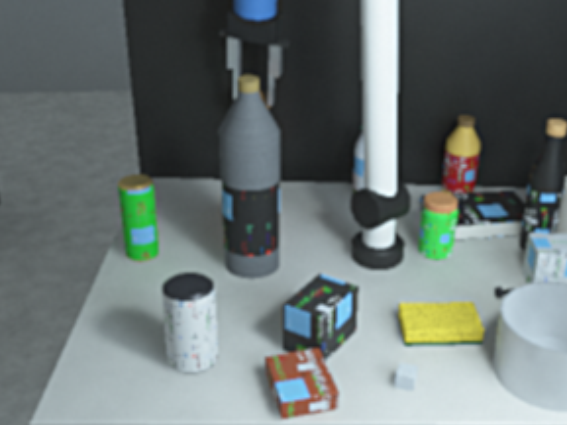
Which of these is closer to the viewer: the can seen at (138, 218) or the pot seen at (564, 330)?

pot

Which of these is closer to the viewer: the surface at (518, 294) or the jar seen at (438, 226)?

surface at (518, 294)

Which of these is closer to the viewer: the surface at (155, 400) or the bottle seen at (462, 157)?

surface at (155, 400)

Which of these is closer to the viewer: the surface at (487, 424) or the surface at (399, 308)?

surface at (487, 424)

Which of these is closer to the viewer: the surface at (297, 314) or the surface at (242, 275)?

surface at (297, 314)

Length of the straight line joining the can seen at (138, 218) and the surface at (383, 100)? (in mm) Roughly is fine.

422

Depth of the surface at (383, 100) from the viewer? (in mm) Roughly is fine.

1215

